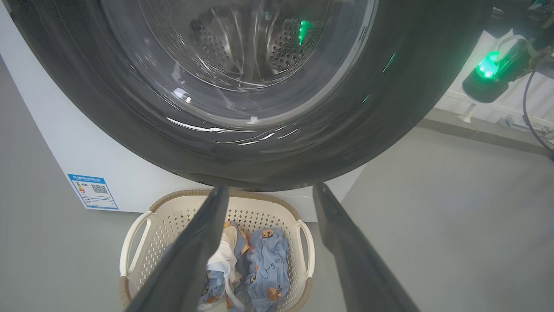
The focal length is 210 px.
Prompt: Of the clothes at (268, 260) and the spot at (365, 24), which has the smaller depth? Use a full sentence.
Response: Weighing the clothes at (268, 260) against the spot at (365, 24) for camera distance, the nearer is the spot at (365, 24).

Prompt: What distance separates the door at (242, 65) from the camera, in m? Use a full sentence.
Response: The camera is separated from the door at (242, 65) by 0.325 meters.

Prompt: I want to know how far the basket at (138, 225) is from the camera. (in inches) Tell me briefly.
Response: The depth of the basket at (138, 225) is 13.4 inches.

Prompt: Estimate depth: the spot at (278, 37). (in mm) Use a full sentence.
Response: The distance between the lens and the spot at (278, 37) is 303 millimeters.

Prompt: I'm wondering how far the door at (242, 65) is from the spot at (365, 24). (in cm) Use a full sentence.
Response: The spot at (365, 24) and the door at (242, 65) sit about 17.6 centimeters from each other.

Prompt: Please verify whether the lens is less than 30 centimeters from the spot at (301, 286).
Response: No.

